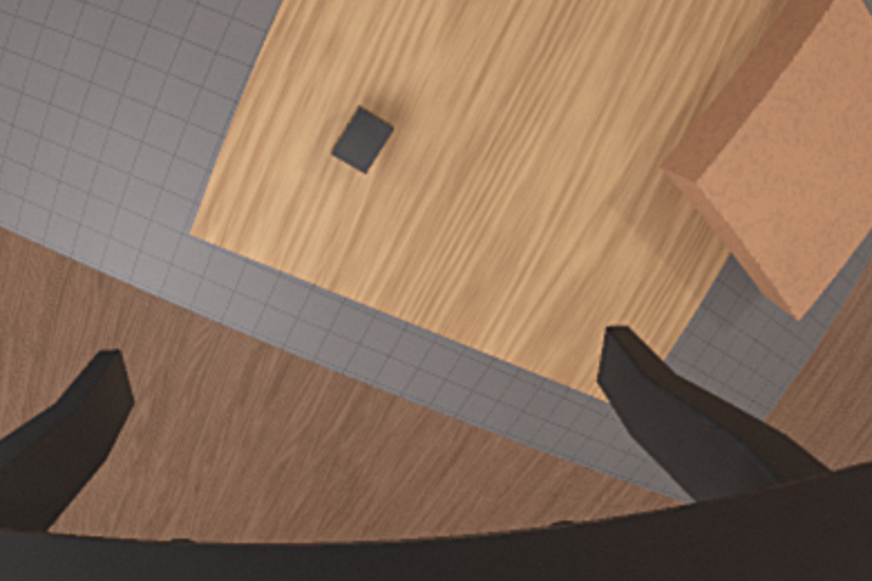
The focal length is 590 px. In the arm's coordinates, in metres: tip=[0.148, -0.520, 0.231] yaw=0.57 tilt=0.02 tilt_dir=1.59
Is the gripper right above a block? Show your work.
Block: at (363, 139)
Spot straight below the gripper: (350, 155)
Offset right in the picture ≈ 0.008 m
Offset up in the picture ≈ 0.009 m
Picture right, in the arm's axes = (cos(yaw), sin(yaw)) = (cos(0.57), sin(0.57)) = (0.842, 0.540)
Picture up, in the arm's axes = (-sin(yaw), cos(yaw)) = (-0.540, 0.842)
Move = offset right × picture right + offset up × picture up = 0.008 × (0.842, 0.540) + 0.009 × (-0.540, 0.842) = (0.002, 0.012) m
Goal = tip + move = (0.148, -0.520) + (0.002, 0.012) = (0.150, -0.508) m
Length of the move = √(0.002² + 0.012²) = 0.012 m
Lined up (within 0.02 m)? 0.012 < 0.02, so yes
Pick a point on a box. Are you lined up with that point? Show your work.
Box: at (803, 146)
Spot straight below the gripper: (350, 155)
Offset right in the picture ≈ 0.289 m
Offset up in the picture ≈ 0.013 m
Picture right, in the arm's axes = (cos(yaw), sin(yaw)) = (cos(0.57), sin(0.57)) = (0.842, 0.540)
Picture up, in the arm's axes = (-sin(yaw), cos(yaw)) = (-0.540, 0.842)
Move = offset right × picture right + offset up × picture up = 0.289 × (0.842, 0.540) + 0.013 × (-0.540, 0.842) = (0.236, 0.167) m
Goal = tip + move = (0.148, -0.520) + (0.236, 0.167) = (0.384, -0.353) m
Length of the move = √(0.236² + 0.167²) = 0.289 m
Lined up (within 0.02 m)? 0.289 ≥ 0.02, so no
